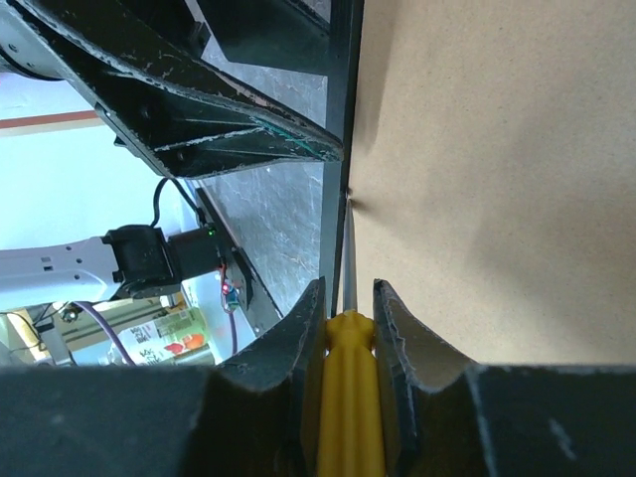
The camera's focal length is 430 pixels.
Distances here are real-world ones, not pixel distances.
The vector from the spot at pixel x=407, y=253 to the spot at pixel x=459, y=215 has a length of 0.043 metres.
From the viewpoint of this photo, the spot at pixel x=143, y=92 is 0.174 metres away.
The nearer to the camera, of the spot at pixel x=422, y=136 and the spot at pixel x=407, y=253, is the spot at pixel x=422, y=136.
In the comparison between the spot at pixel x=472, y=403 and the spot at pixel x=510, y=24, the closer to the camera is the spot at pixel x=472, y=403.
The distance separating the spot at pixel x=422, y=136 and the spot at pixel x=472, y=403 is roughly 0.141 metres.
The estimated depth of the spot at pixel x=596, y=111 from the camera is 0.101 metres.
